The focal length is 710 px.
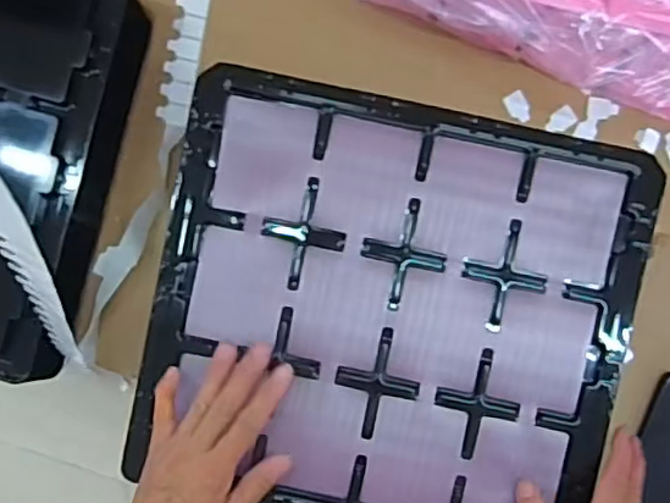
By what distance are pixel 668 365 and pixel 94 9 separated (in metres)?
0.57

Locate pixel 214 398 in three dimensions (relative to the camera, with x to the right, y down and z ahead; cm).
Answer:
(-8.8, 11.0, 51.7)

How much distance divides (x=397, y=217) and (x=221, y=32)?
0.25 meters

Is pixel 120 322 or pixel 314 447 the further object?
pixel 120 322

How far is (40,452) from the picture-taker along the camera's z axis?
1.50 m

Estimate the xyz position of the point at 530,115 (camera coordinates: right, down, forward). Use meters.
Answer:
(0.177, -0.119, 0.652)

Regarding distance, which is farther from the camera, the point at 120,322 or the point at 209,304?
the point at 120,322

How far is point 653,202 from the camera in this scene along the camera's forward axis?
21.68 inches

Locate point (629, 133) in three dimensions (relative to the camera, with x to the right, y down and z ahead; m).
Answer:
(0.264, -0.102, 0.640)

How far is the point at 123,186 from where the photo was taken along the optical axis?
26.40 inches

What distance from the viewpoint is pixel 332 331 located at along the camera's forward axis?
56.6 centimetres

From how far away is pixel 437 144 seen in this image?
57.0cm

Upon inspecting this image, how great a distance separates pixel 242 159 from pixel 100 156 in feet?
0.43

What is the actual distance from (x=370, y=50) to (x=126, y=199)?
10.40 inches

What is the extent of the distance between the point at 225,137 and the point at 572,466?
38.2 centimetres

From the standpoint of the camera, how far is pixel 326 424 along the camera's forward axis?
0.56 m

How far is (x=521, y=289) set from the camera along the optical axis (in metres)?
0.56

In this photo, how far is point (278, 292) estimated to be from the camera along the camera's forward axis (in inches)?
22.40

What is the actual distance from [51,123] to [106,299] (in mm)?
154

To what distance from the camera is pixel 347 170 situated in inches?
22.66
